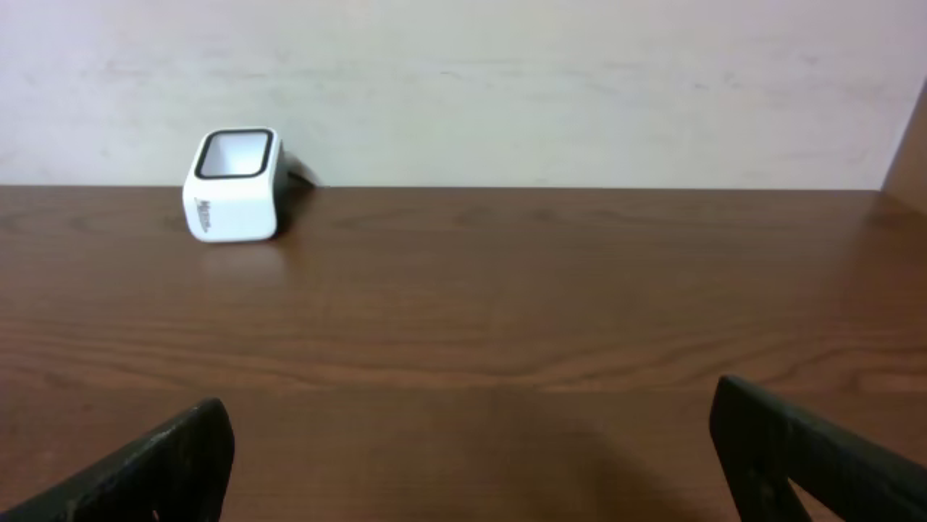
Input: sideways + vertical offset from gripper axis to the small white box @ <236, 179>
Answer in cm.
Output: left 22.0, then down 4.8
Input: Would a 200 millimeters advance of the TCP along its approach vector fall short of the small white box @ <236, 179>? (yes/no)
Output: Yes
